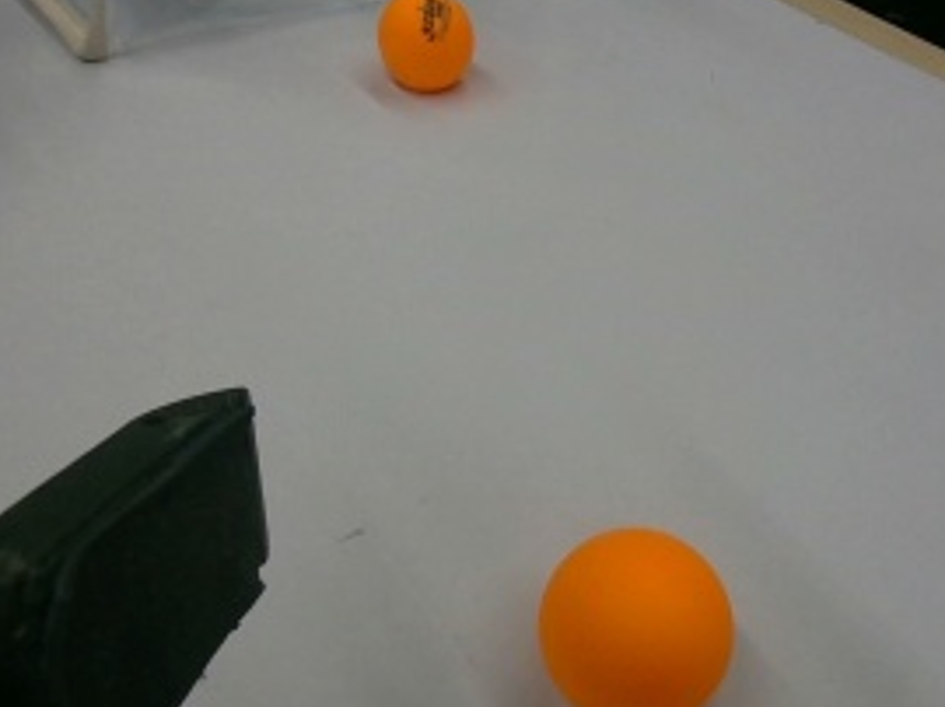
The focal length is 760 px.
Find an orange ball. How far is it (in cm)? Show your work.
Pixel: (635, 628)
Edges: (540, 630), (733, 630)
Size in the image = 733 − 540 = 193 px
Physical size ≈ 3.8 cm
Distance = focal length × physical size ÷ size in the image = 760 × 3.8 ÷ 193 = 15.0 cm
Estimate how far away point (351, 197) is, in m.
0.270
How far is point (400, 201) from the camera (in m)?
0.273
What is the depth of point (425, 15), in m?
0.299
